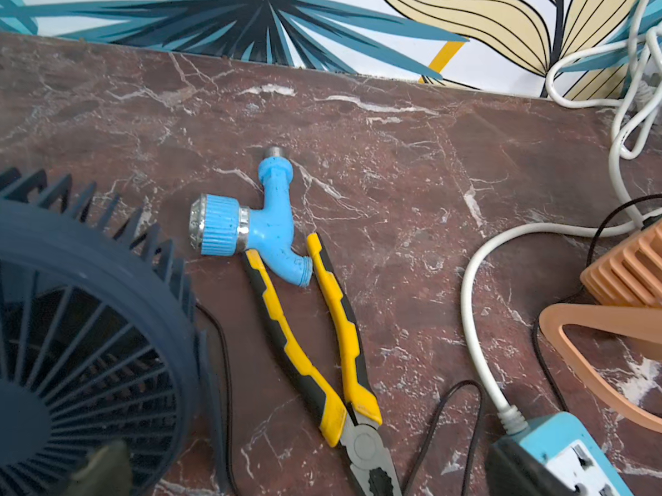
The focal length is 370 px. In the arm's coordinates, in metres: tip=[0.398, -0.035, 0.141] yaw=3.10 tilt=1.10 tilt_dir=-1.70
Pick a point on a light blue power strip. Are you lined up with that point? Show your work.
Light blue power strip: at (557, 440)
Spot straight below the gripper: (263, 495)
Gap right in the picture ≈ 0.155 m
Gap up in the picture ≈ 0.023 m
Picture right, in the arm's axes = (cos(yaw), sin(yaw)) = (cos(3.10), sin(3.10)) = (-0.999, 0.042)
Picture up, in the arm's axes = (-sin(yaw), cos(yaw)) = (-0.042, -0.999)
Move = gap right × picture right + gap up × picture up = 0.155 × (-0.999, 0.042) + 0.023 × (-0.042, -0.999) = (-0.156, -0.016) m
Goal = tip + move = (0.398, -0.035) + (-0.156, -0.016) = (0.242, -0.051) m
Length of the move = √((-0.156)² + (-0.016)²) = 0.157 m
Lined up (within 0.02 m)? 0.157 ≥ 0.02, so no
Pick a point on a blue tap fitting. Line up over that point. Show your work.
Blue tap fitting: at (227, 227)
Spot straight below the gripper: (263, 495)
Gap right in the picture ≈ -0.036 m
Gap up in the picture ≈ 0.134 m
Picture right, in the arm's axes = (cos(yaw), sin(yaw)) = (cos(3.10), sin(3.10)) = (-0.999, 0.042)
Picture up, in the arm's axes = (-sin(yaw), cos(yaw)) = (-0.042, -0.999)
Move = gap right × picture right + gap up × picture up = -0.036 × (-0.999, 0.042) + 0.134 × (-0.042, -0.999) = (0.030, -0.135) m
Goal = tip + move = (0.398, -0.035) + (0.030, -0.135) = (0.428, -0.170) m
Length of the move = √(0.030² + (-0.135)²) = 0.138 m
Lined up before the move (within 0.02 m)? 0.138 ≥ 0.02, so no
